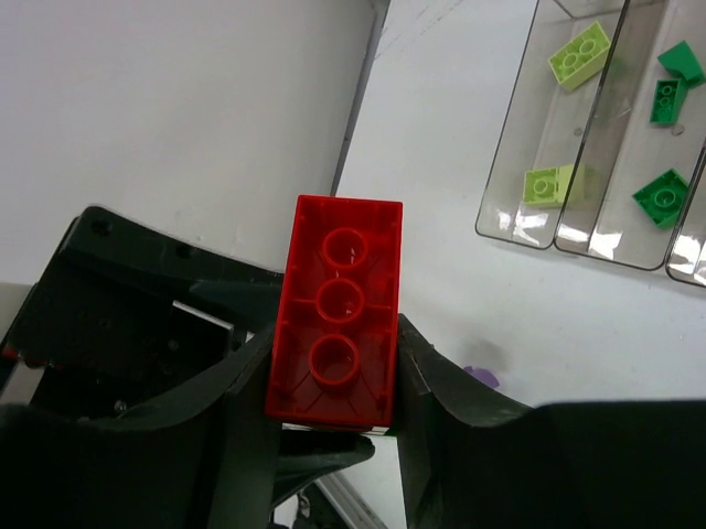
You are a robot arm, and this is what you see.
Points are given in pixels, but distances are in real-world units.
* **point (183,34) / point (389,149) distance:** 31 cm
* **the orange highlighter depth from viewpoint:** No orange highlighter in this image
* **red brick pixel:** (334,297)
